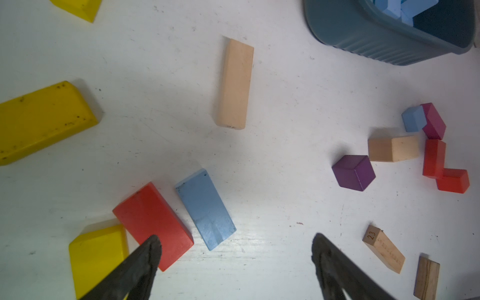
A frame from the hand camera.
Along its longest axis, the blue block at pixel [195, 190] measures 6.1 cm.
Between the dark teal bin and the blue block at pixel [195, 190], the one lying at greater depth is the dark teal bin.
A grasp on the blue block at pixel [195, 190] requires a jaw opening of about 2.8 cm.
The vector from the red block at pixel [147, 217] to the dark teal bin at pixel [349, 24] has a length of 25.0 cm.
